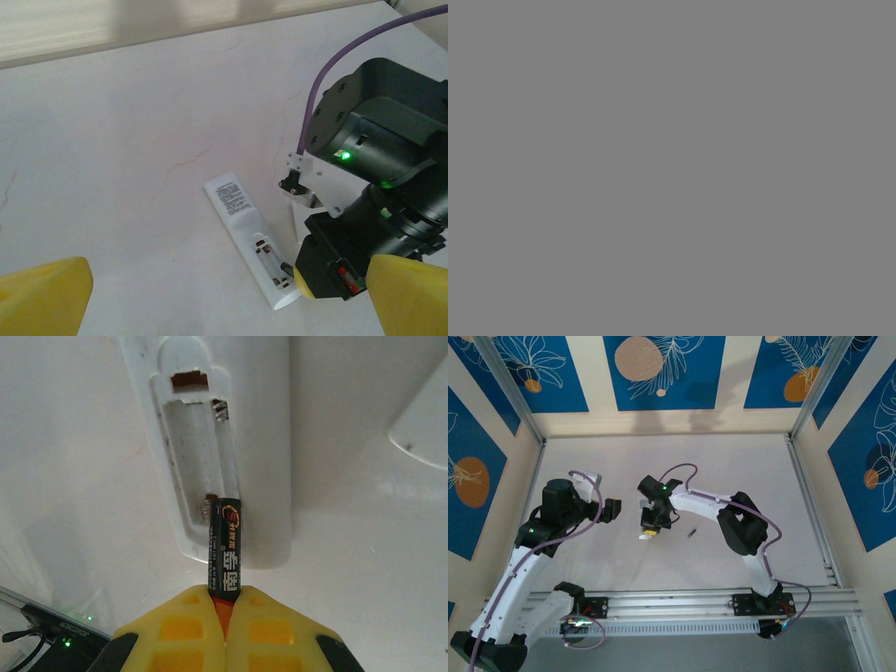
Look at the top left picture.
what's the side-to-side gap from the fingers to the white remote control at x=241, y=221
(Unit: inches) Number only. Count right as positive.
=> 0.8
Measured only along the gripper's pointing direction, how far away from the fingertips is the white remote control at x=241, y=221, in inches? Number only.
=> 8.8
